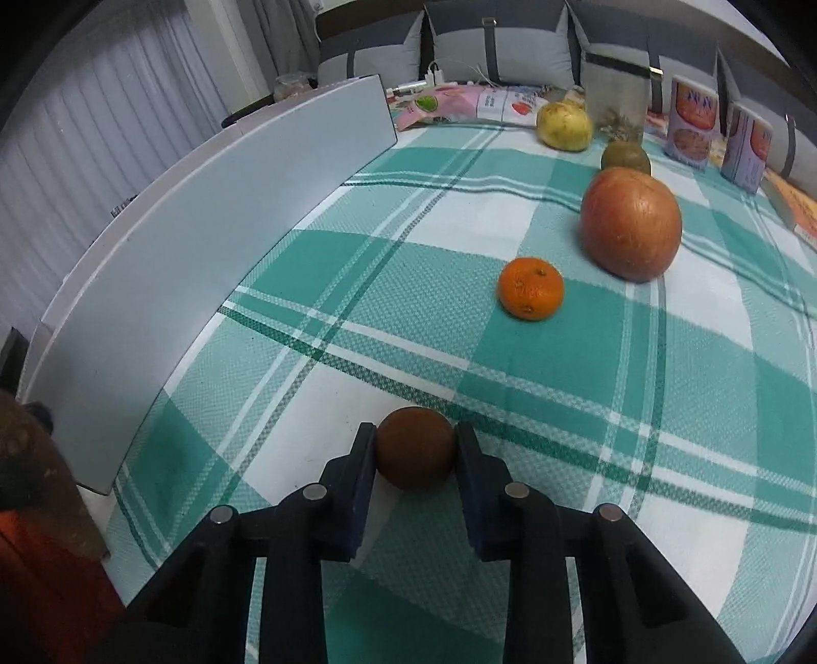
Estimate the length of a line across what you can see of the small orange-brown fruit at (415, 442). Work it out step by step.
Actual size ≈ 3.0 cm
Endpoints: (415, 406), (415, 489)
Apparent size = 489 - 406 = 83 px
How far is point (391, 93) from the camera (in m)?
0.925
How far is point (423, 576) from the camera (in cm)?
9.8
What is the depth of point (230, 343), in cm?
19.2
